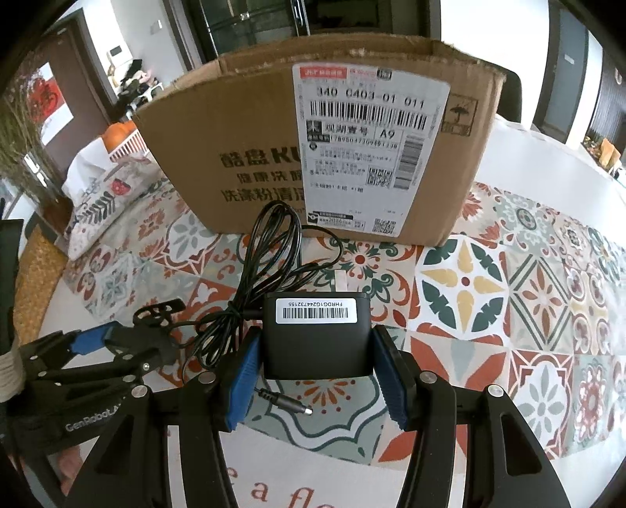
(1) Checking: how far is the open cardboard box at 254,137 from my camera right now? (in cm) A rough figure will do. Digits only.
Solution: 13
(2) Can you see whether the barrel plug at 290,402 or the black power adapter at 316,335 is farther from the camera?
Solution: barrel plug
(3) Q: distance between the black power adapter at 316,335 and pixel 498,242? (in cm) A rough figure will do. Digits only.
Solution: 20
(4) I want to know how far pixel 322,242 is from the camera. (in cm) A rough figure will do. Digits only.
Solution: 21
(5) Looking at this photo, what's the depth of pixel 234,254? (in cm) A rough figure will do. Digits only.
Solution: 22
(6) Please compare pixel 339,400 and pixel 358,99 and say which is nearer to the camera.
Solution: pixel 358,99
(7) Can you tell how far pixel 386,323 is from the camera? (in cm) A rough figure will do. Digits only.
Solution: 17
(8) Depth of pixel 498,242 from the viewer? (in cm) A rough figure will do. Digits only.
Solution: 19
